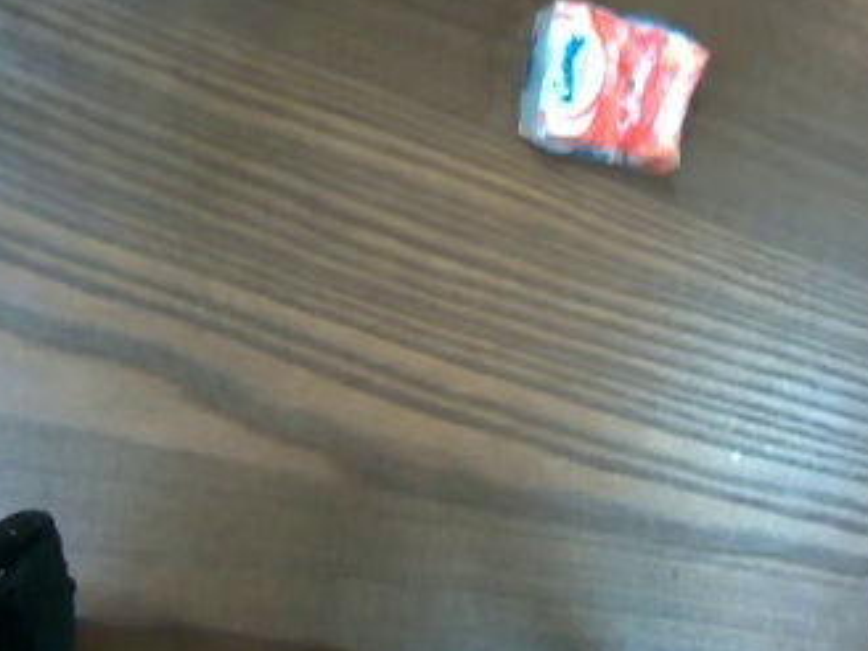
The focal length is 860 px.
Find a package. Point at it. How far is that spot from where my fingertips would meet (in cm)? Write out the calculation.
Where the fingertips would meet: at (476, 557), depth ≈ 9.5 cm
Package: at (617, 64), depth ≈ 33.5 cm
Forward = object depth - fingertip depth = 33.5 - 9.5 = 24.0 cm
Right of the fingertips ≈ 5.3 cm
Down from the fingertips ≈ -10.7 cm
Straight-line distance = sqrt(forward^2 + right^2 + down^2) = sqrt(24.0^2 + 5.3^2 + (-10.7)^2) = 26.8 cm
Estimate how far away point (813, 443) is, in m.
0.400
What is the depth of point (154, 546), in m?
0.310
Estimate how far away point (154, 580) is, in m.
0.310
